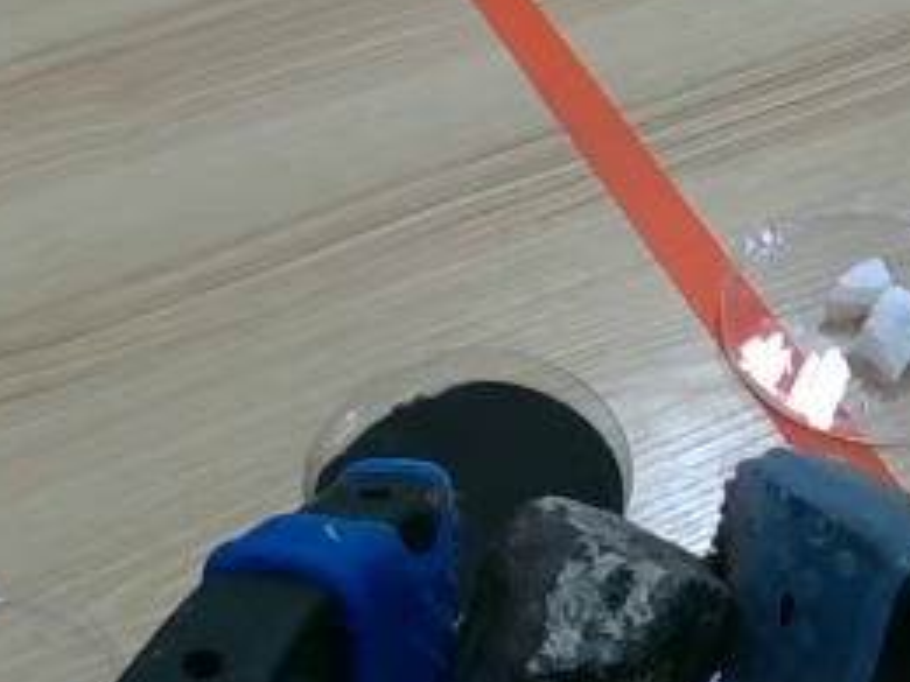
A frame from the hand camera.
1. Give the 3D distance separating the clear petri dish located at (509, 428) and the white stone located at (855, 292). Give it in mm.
107 mm
